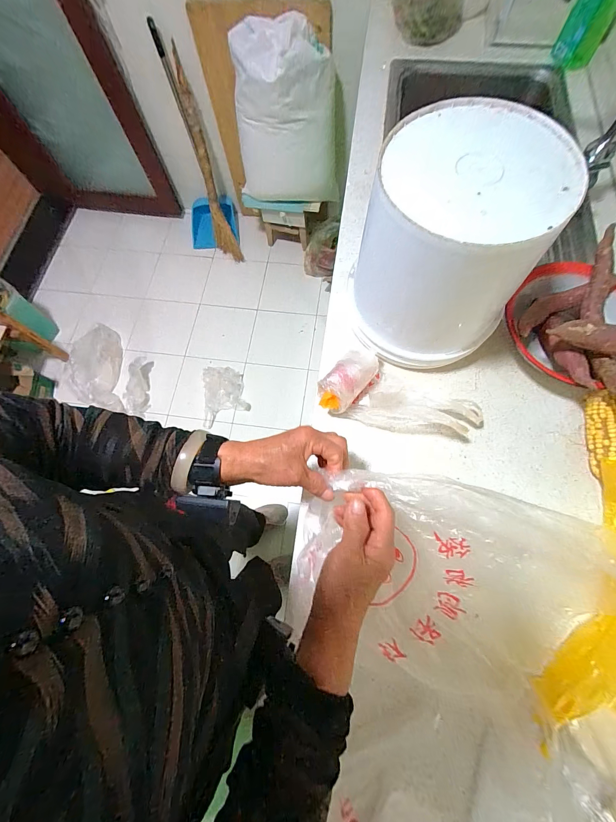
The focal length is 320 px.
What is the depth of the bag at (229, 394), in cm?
146.0
